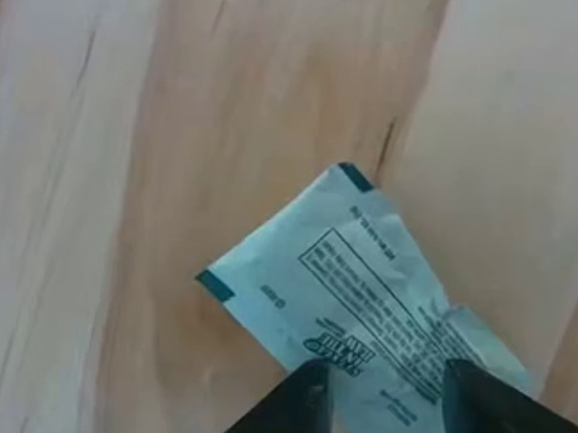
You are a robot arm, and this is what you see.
Aligning the claw with the green packet @ (324, 283) in the end effector's frame takes 0.01 m left and 0.02 m up.
Along the camera's viewing axis, the green packet @ (324, 283) is 0.10 m out.
